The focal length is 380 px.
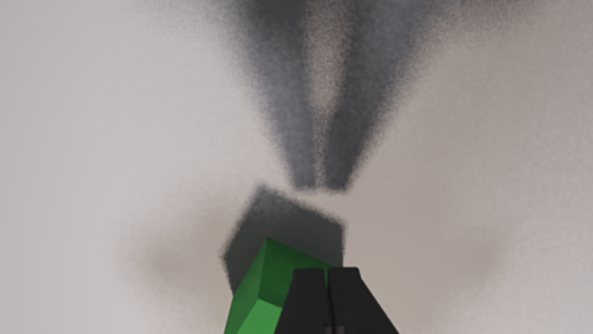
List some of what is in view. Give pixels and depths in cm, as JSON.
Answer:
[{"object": "cube", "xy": [267, 288], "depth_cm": 12.3}]

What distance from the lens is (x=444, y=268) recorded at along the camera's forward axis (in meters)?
0.153

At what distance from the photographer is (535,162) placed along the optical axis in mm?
134

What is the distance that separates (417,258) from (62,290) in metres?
0.150

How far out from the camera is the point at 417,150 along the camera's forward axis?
13.4cm

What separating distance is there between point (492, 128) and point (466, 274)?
62mm

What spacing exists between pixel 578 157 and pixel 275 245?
0.113m

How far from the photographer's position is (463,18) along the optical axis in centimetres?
11.6

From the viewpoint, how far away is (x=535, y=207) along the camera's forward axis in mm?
141

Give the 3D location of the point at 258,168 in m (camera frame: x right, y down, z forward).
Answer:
(-0.014, 0.001, 0.138)

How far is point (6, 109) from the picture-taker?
0.131 meters

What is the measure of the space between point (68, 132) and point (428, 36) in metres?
0.126

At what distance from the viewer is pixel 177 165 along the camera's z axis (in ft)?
0.452

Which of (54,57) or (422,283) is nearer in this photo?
(54,57)

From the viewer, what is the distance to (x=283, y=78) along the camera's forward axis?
125 mm

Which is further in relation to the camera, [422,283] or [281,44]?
[422,283]

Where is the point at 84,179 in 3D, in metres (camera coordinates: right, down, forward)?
(-0.079, 0.005, 0.141)
